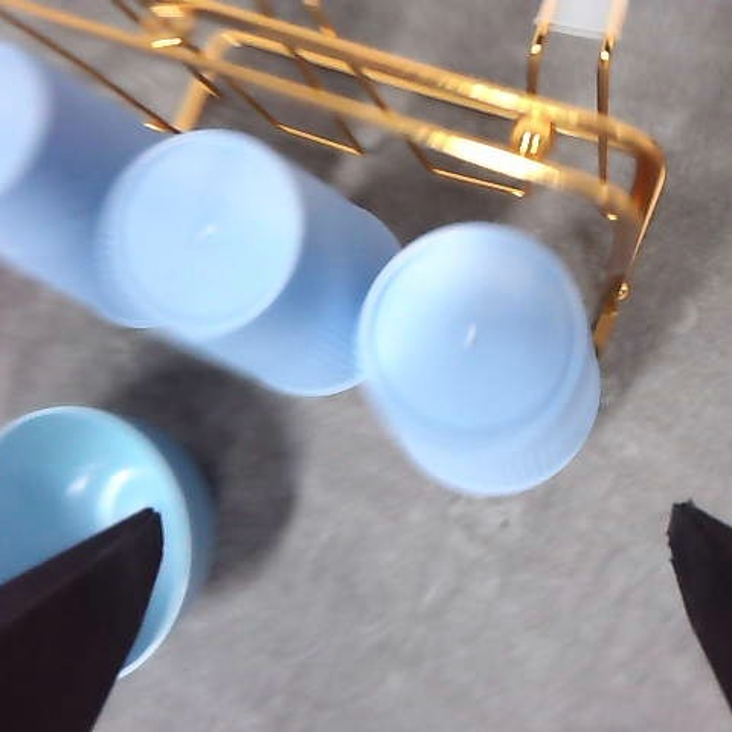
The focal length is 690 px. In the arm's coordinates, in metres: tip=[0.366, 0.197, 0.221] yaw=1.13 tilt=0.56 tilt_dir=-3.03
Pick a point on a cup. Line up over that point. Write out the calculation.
Cup: pixel (479, 357)
Going straight down, the gripper lands at: (482, 500)
Error right in the picture ~ 0.002 m
Error up in the picture ~ 0.035 m
Picture right, in the arm's axes = (cos(yaw), sin(yaw)) = (cos(1.13), sin(1.13)) = (0.427, 0.904)
Picture up, in the arm's axes = (-sin(yaw), cos(yaw)) = (-0.904, 0.427)
Move = error right * picture right + error up * picture up = 0.002 * (0.427, 0.904) + 0.035 * (-0.904, 0.427) = (-0.031, 0.017) m
Target = tip + move = (0.366, 0.197) + (-0.031, 0.017) = (0.335, 0.214) m
Length of the move = sqrt((-0.031)**2 + 0.017**2) = 0.035 m
Lined up before moving (within 0.02 m)? 0.035 >= 0.02, so no
